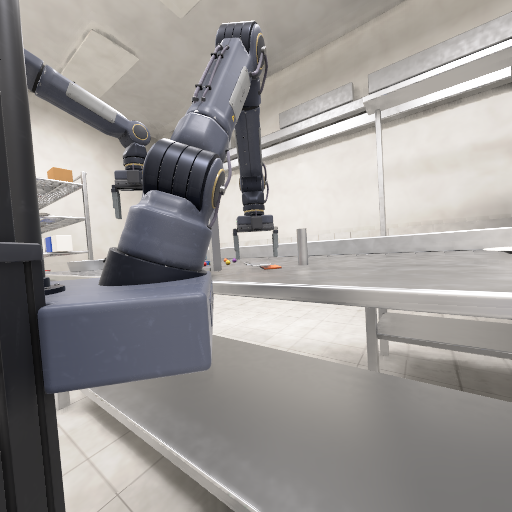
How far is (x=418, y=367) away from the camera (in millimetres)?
1718

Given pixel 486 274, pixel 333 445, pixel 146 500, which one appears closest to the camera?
pixel 486 274

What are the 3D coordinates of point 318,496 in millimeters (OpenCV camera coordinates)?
(169, 652, 636)

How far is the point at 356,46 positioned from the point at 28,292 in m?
4.69

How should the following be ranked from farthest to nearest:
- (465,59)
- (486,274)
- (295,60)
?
1. (295,60)
2. (465,59)
3. (486,274)

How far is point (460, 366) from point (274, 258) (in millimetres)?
1597

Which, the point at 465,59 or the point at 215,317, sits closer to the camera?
the point at 465,59

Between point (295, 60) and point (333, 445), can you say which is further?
point (295, 60)

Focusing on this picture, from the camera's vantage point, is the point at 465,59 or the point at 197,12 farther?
the point at 197,12

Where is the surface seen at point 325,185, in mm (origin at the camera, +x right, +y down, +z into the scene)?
(1114, -1130, 3762)

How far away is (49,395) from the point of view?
8.66 inches

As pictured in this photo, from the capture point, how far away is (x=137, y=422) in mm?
962

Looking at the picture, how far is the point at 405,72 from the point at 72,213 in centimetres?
596.8

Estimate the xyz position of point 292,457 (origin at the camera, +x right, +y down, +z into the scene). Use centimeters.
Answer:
(11.8, 65.1, 75.8)

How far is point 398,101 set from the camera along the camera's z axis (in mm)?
2317

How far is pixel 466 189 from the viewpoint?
9.194ft

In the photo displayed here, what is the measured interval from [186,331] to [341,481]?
78.9cm

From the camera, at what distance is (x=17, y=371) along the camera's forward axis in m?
0.19

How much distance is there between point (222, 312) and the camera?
3.58 metres

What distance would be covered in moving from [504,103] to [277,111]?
296.9 centimetres

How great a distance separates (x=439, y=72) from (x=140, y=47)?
3.88 metres

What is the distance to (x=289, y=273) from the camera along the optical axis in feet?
2.02

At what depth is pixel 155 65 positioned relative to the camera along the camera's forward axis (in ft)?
12.46
